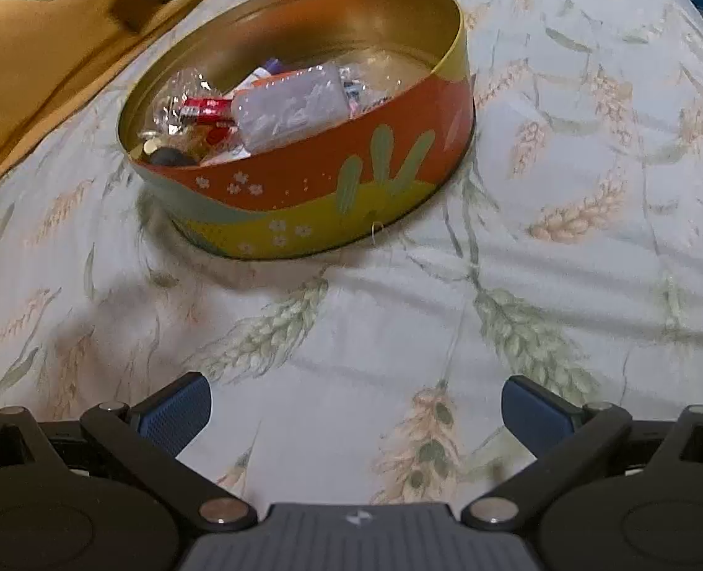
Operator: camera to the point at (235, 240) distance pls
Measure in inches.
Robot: about 11.1 in
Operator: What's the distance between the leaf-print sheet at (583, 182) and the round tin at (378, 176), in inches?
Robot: about 5.0 in
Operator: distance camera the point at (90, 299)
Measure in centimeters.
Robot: about 30.1 cm
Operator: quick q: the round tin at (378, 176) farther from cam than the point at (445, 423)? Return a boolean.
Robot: true
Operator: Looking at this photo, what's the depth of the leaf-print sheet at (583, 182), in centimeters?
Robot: about 25.3 cm
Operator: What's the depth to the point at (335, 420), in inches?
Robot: about 8.4 in
